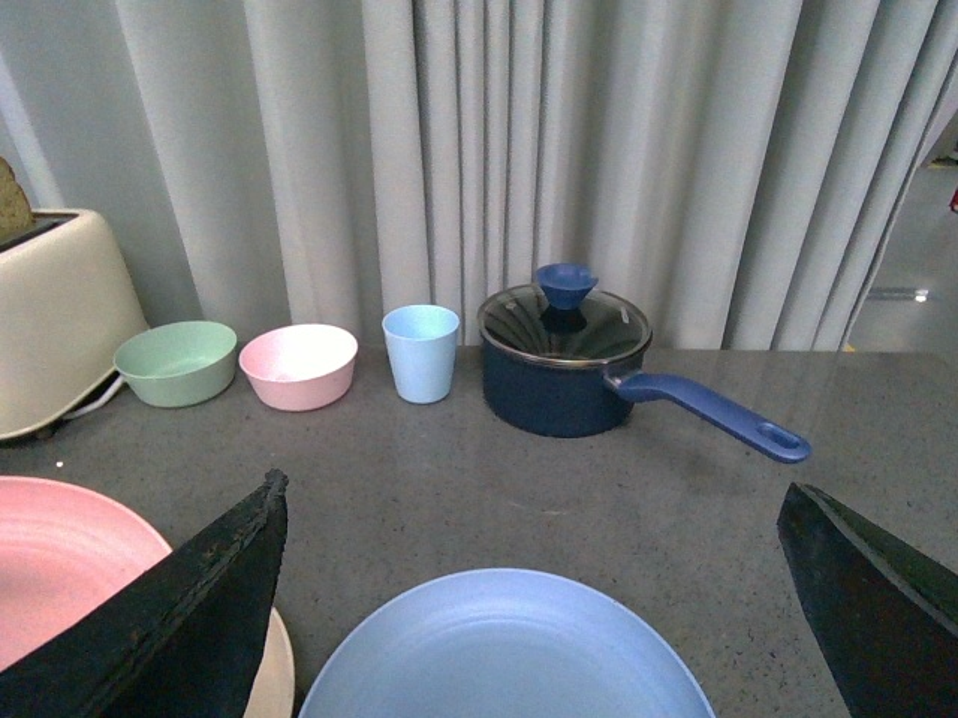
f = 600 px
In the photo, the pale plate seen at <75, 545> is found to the left of the gripper.
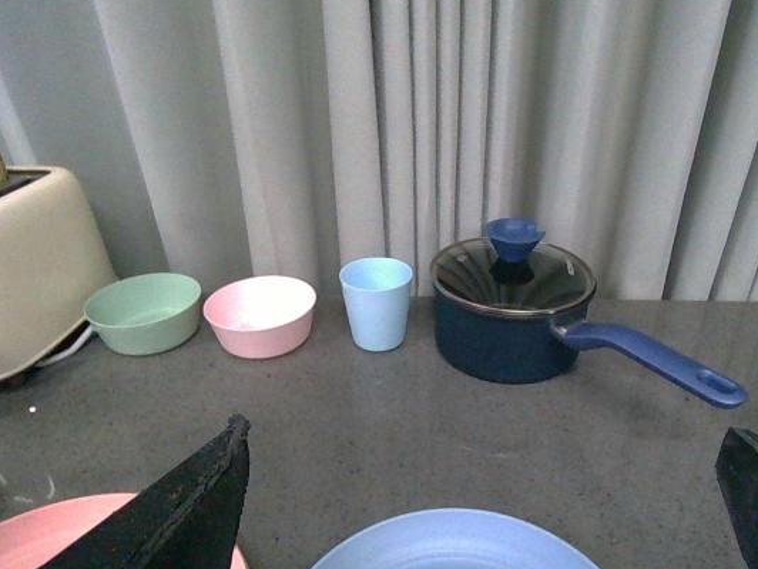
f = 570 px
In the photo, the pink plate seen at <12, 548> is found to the left of the gripper.
